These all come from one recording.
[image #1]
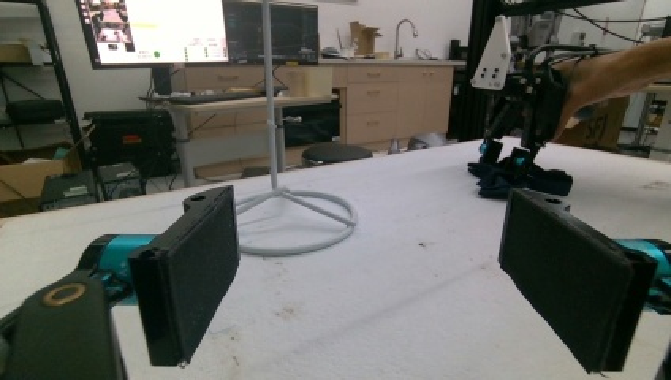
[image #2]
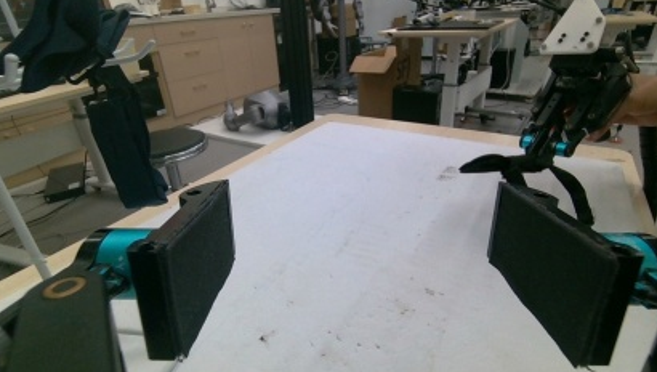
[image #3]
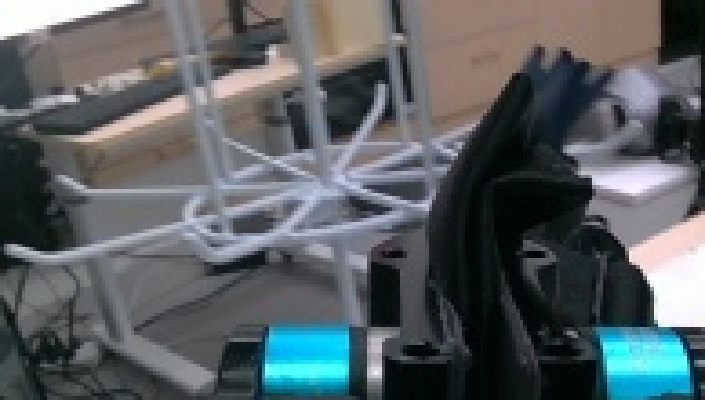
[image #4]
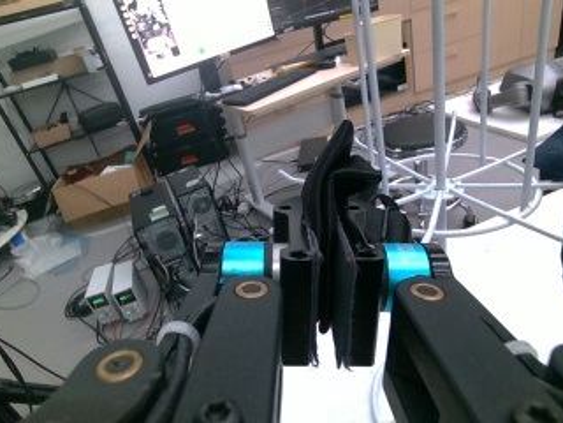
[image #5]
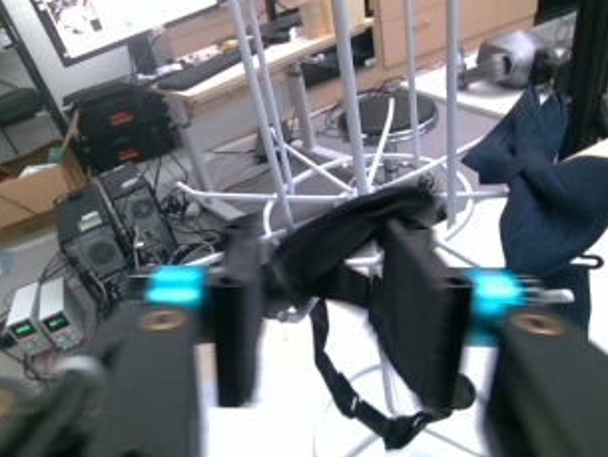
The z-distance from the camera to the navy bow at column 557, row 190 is 14.5 centimeters.
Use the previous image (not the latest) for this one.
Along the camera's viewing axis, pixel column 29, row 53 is 240.6 centimeters out.
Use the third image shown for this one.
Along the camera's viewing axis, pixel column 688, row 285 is 56.7 centimeters out.
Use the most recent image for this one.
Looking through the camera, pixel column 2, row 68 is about 237.7 centimeters away.
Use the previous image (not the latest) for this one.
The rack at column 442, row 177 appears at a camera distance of 22.4 centimeters.
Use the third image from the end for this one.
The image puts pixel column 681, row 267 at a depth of 59.5 centimeters.
